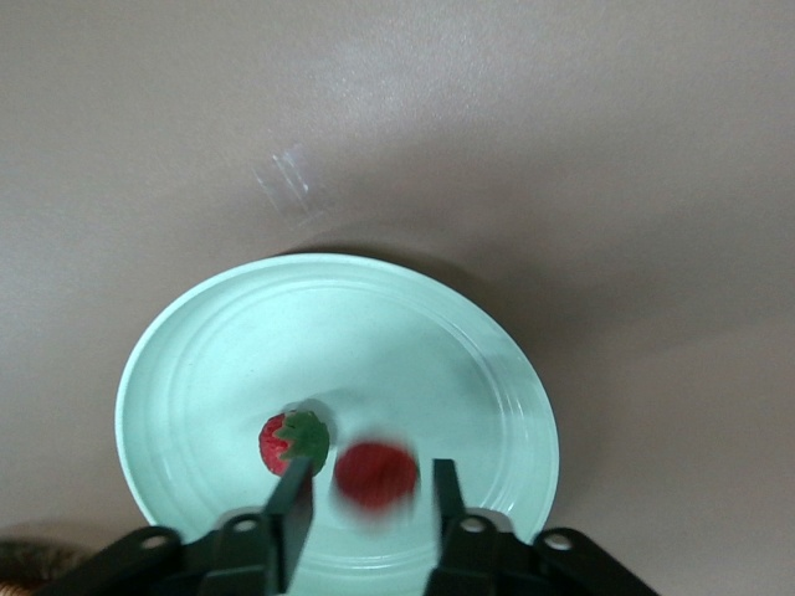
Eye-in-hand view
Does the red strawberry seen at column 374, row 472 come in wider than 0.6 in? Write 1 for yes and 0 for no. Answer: 1
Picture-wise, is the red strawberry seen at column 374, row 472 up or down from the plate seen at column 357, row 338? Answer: down
